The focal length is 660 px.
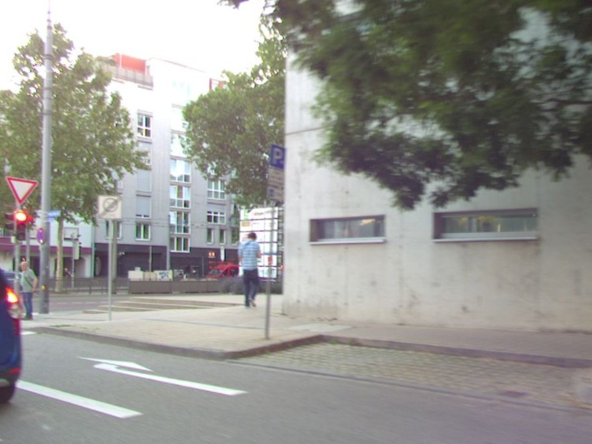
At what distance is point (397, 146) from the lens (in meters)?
10.7

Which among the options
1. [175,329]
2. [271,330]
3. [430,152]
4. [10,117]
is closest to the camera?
[430,152]

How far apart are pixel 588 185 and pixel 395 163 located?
3458 millimetres

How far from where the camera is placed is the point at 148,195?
236 ft

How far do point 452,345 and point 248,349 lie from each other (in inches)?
135

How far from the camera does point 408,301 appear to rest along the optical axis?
12.8 metres

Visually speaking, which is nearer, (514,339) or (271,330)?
(514,339)

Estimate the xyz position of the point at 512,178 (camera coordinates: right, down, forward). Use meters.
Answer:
(3.39, -0.66, 10.01)

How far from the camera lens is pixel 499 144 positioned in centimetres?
877

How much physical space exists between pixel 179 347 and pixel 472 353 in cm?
524

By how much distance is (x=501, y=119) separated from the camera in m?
9.07

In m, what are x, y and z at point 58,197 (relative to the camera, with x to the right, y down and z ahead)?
(-12.26, -1.18, 35.50)

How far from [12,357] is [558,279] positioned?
27.8ft

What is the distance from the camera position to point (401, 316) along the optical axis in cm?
1290

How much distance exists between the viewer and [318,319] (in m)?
14.4

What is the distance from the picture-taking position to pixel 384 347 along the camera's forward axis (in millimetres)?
10896

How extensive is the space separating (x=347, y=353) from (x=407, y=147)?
349cm

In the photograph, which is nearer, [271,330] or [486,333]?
[486,333]

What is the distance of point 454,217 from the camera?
12588 millimetres

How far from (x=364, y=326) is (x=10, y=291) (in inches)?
297

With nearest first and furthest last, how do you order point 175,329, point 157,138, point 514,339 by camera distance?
point 514,339, point 175,329, point 157,138

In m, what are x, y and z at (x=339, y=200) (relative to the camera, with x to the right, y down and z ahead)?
(0.97, -0.45, 14.20)

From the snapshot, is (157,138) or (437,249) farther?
(157,138)
